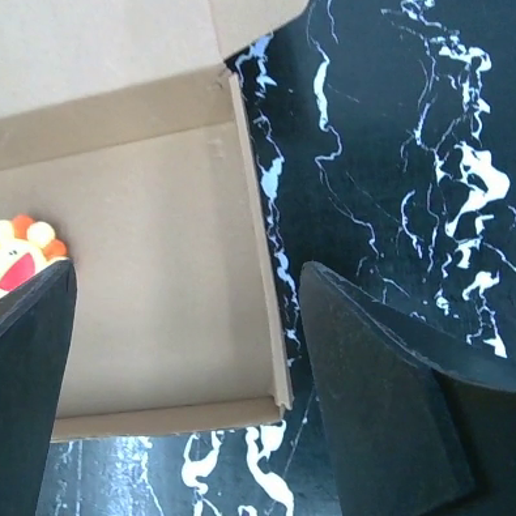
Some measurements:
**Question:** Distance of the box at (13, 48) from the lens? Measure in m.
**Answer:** 0.315 meters.

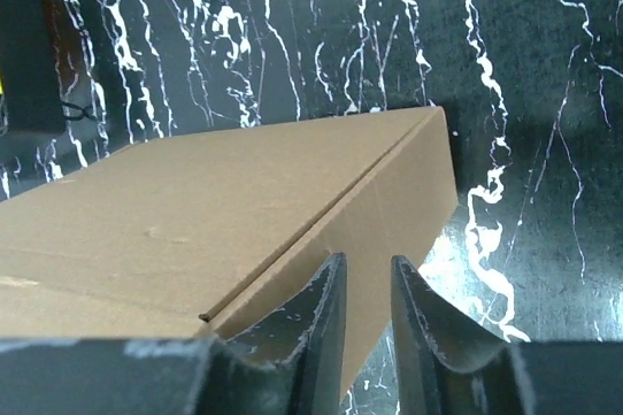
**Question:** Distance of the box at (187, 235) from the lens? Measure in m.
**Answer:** 0.165 meters.

